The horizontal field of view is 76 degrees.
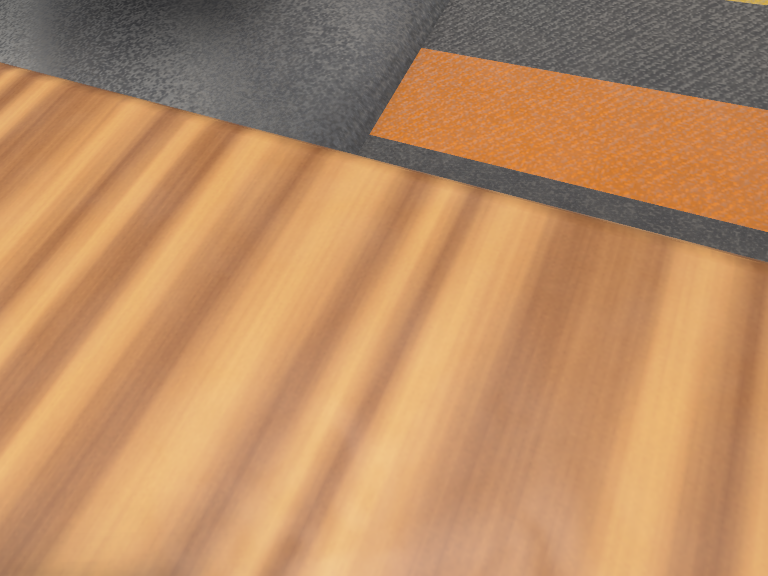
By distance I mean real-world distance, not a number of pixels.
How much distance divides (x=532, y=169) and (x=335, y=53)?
28.3cm

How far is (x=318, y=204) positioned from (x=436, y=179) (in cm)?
5.9

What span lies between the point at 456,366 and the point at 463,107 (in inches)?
18.21

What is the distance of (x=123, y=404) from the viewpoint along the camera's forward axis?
203mm

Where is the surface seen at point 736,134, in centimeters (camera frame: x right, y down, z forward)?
(36.6, -16.0, 51.4)

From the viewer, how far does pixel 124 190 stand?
261 mm

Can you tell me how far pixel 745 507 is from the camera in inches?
6.26

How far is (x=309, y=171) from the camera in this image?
251mm

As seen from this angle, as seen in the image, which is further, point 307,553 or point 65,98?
point 65,98

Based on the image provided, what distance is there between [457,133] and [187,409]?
0.458 meters

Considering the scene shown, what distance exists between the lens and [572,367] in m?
0.187

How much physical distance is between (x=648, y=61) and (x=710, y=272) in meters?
0.494

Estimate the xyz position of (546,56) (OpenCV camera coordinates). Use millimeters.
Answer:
(199, -283, 605)

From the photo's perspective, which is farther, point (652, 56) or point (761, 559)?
point (652, 56)

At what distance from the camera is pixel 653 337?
18.9 cm

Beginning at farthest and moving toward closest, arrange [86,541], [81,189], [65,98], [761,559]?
[65,98]
[81,189]
[86,541]
[761,559]

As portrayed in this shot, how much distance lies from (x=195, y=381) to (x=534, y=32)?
62.0 cm

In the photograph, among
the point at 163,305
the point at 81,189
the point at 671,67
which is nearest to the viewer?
the point at 163,305

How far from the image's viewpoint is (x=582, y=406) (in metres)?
0.180

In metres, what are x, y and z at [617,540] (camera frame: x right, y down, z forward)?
(0.075, 0.081, 0.159)

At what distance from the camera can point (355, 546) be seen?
0.168m

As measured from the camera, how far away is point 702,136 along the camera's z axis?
1.700 ft

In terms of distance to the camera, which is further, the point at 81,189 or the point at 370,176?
the point at 81,189
